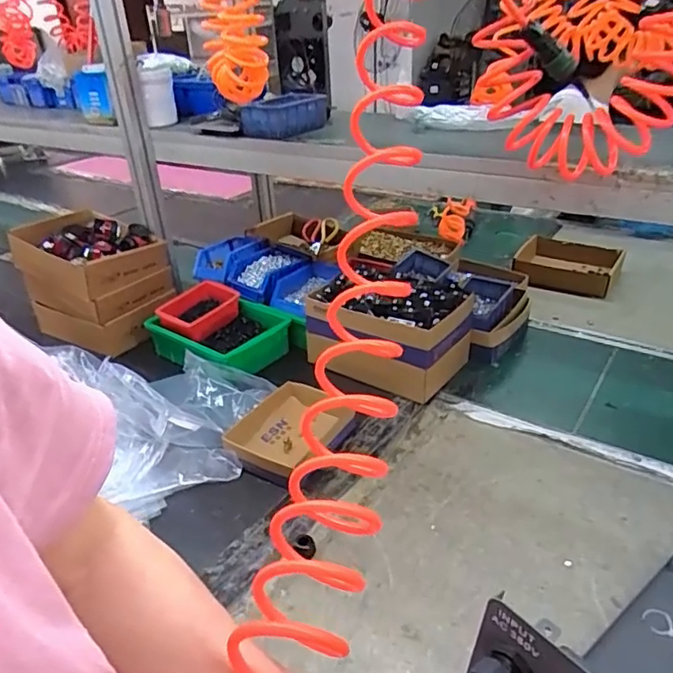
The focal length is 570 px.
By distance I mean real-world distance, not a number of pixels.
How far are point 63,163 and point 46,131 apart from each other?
4.549 ft

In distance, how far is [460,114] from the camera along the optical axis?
3.048 ft

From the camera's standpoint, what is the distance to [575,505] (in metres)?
0.744

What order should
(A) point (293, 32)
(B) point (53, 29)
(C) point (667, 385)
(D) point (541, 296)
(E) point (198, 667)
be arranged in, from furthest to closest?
1. (B) point (53, 29)
2. (D) point (541, 296)
3. (A) point (293, 32)
4. (C) point (667, 385)
5. (E) point (198, 667)

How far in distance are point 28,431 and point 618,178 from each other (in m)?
0.658

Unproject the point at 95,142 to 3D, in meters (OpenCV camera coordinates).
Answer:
(-0.504, -0.405, 1.183)

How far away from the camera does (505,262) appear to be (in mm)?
1349

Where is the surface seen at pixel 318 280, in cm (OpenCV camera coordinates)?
(-3.7, -11.6, 117.8)

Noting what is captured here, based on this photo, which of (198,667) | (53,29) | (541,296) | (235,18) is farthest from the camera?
(53,29)

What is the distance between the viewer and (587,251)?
1349 mm

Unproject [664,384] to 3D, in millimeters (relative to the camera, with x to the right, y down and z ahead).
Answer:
(548, 80, 946)

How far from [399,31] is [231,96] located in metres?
0.339

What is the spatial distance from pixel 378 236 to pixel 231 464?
777 millimetres

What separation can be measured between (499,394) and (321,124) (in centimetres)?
56.3

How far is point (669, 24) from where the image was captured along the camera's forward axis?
85.1cm

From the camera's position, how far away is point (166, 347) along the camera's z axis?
1.115 metres

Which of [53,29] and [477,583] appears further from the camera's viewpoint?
[53,29]

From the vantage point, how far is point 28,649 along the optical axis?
0.242 metres

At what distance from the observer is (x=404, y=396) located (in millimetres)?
944

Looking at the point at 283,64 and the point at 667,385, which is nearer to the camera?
the point at 667,385

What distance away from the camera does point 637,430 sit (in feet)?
2.830

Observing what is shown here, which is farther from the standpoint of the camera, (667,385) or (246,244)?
(246,244)

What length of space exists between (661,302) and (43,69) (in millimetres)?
1602
